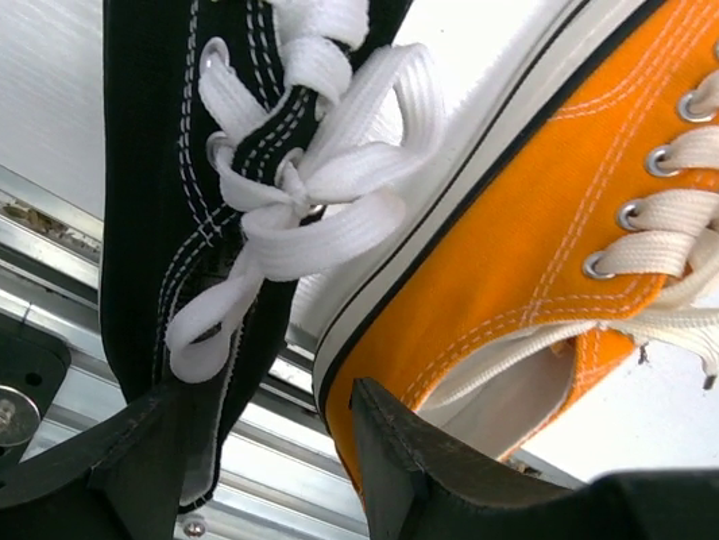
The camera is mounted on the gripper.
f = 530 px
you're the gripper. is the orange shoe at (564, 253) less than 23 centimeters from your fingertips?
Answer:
Yes
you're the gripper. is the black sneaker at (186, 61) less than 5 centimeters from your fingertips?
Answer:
No
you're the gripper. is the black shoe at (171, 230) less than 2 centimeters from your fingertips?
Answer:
No
